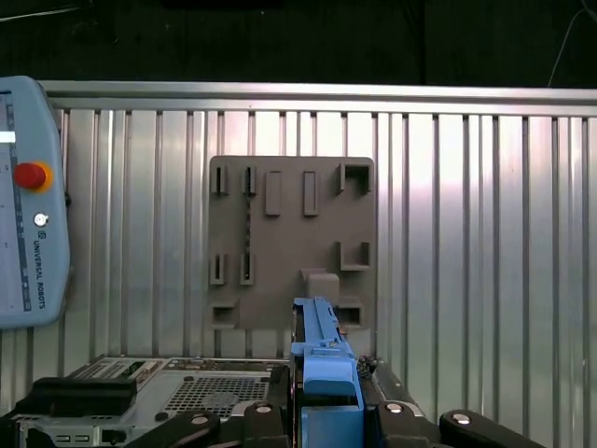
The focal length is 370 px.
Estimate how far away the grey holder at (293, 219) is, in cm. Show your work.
Real size ≈ 17.6 cm
Opposite edges: (292, 158), (292, 299)
Size in pixels = 299 - 158 = 141 px
Distance from the camera = focal length * real size / size in pixels = 370 * 17.6 / 141 = 46.2 cm
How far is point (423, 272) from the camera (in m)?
0.472
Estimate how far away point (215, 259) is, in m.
0.440
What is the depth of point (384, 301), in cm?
47.1
